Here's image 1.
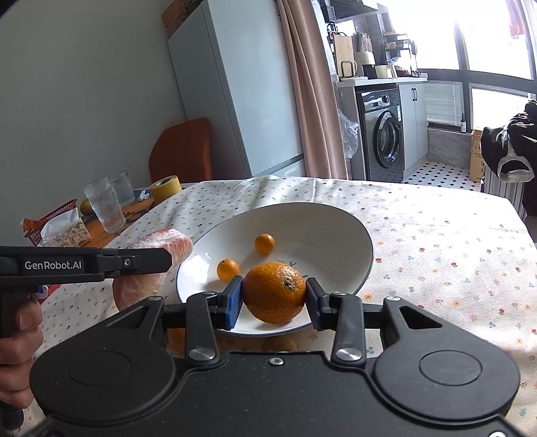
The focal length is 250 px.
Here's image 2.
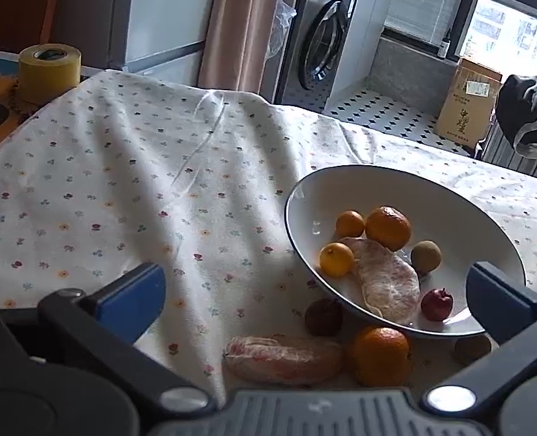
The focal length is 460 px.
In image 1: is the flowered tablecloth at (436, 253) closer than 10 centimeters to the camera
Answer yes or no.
no
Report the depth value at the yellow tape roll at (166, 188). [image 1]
Roughly 55.5 centimeters from the viewpoint.
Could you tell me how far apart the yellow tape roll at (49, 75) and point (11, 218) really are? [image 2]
The distance is about 21.5 centimeters.
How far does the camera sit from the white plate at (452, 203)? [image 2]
It's roughly 40.9 centimeters from the lens.
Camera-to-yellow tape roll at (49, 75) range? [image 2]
Maybe 45.8 centimeters.
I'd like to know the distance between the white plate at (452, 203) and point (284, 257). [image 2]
approx 17.5 centimeters
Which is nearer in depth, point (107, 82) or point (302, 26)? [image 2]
Should be point (107, 82).
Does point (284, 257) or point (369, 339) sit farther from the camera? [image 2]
It would be point (284, 257).
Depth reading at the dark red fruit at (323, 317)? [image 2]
29.7 centimeters or so.
